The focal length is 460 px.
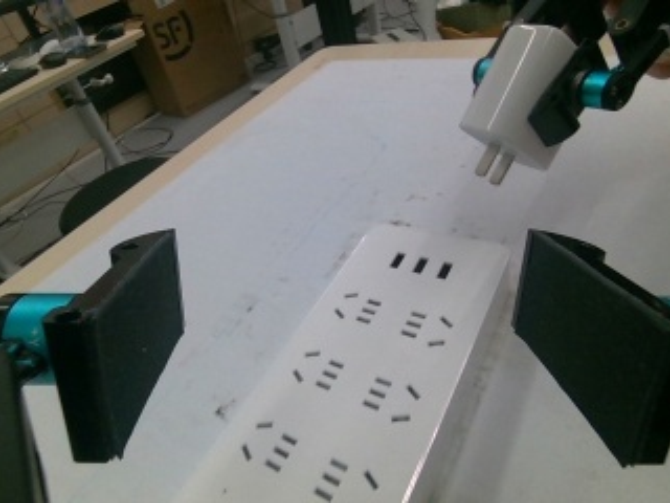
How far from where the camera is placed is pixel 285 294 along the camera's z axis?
309 mm

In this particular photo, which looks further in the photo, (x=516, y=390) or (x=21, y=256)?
(x=21, y=256)

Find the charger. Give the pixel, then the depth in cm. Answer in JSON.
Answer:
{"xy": [518, 95], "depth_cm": 19.9}

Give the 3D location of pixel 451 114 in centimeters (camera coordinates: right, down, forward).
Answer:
(11.4, -13.5, 45.5)

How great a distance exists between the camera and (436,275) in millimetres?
254

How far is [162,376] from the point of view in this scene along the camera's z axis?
0.275 m

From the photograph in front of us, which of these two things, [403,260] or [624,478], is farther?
[403,260]

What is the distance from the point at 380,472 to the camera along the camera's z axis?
0.588ft

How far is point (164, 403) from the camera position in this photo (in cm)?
25.9

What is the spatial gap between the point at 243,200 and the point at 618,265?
0.292m

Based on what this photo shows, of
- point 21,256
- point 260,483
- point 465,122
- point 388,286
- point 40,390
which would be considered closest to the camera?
point 260,483

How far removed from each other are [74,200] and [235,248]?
85.0 centimetres

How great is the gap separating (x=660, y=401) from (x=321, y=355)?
170 mm

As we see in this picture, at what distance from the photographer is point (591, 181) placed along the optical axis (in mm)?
335

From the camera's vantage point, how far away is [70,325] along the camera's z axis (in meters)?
0.064

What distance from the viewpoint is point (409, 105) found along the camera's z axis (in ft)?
1.603

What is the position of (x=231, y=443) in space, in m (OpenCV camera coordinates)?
(-0.047, 0.086, 0.200)

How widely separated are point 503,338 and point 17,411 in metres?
0.238
